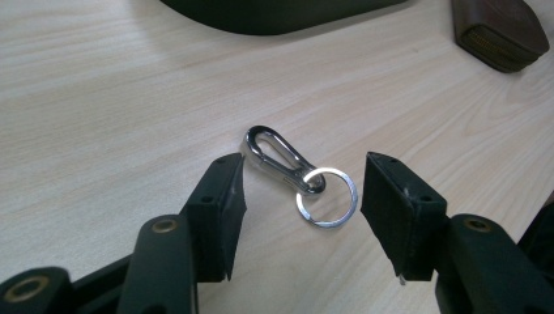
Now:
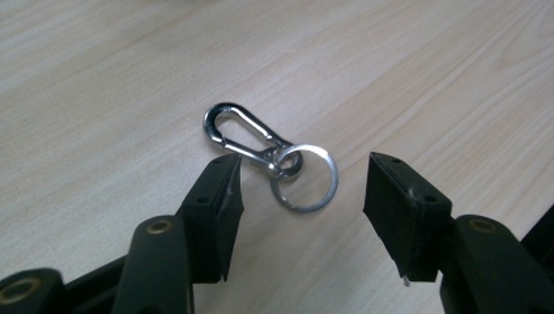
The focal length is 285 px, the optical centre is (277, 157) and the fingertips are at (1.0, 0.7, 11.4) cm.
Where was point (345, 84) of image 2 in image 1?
[355, 128]
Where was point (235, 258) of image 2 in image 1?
[262, 266]
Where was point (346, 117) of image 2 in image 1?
[359, 152]
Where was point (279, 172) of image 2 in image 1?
[307, 189]
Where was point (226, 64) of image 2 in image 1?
[262, 97]
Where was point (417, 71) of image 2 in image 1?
[408, 127]
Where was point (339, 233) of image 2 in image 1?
[353, 251]
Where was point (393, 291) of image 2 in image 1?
[401, 309]
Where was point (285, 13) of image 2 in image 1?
[309, 68]
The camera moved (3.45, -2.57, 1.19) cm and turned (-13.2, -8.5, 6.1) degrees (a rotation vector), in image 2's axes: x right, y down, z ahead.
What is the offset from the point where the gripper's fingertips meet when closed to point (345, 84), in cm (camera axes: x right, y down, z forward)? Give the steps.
In image 1: (355, 128)
Lens distortion: small
Corrected for the turn = (355, 128) rotated by (13.2, 8.5, -6.1) degrees = (401, 43)
Shift in x = 401 - 345 = 56 px
Pixels from centre = 401 - 277 = 124 px
Depth = (focal length * move right - pixels from centre * move ahead) / shift = (285 * 3.45 - 124 * 1.19) / 56 = (983.25 - 147.56) / 56 = 835.69 / 56 = 14.9 cm
Right of the camera = (x - centre x) * depth / focal length = (345 - 277) * 14.9 / 285 = 3.6 cm
Down from the camera = (y - centre y) * depth / focal length = (84 - 157) * 14.9 / 285 = -3.8 cm
Offset = (right, down, depth) - fingertips = (3.6, -3.8, 14.9) - (1.0, 0.7, 11.4) = (2.6, -4.5, 3.5) cm
If I closed now, would that point be between the fingertips? no
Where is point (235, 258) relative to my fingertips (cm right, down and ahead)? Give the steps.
In image 1: (262, 266)
Lens distortion: small
Corrected for the turn = (262, 266) rotated by (13.2, 8.5, -6.1) degrees = (312, 195)
Shift in x = 312 - 235 = 77 px
Pixels from centre = 312 - 277 = 35 px
Depth = (focal length * move right - pixels from centre * move ahead) / shift = (285 * 3.45 - 35 * 1.19) / 77 = (983.25 - 41.65) / 77 = 941.6 / 77 = 12.2 cm
Right of the camera = (x - centre x) * depth / focal length = (235 - 277) * 12.2 / 285 = -1.8 cm
Down from the camera = (y - centre y) * depth / focal length = (258 - 157) * 12.2 / 285 = 4.3 cm
Offset = (right, down, depth) - fingertips = (-1.8, 4.3, 12.2) - (1.0, 0.7, 11.4) = (-2.8, 3.6, 0.8) cm
If I closed now, would that point be between the fingertips? no
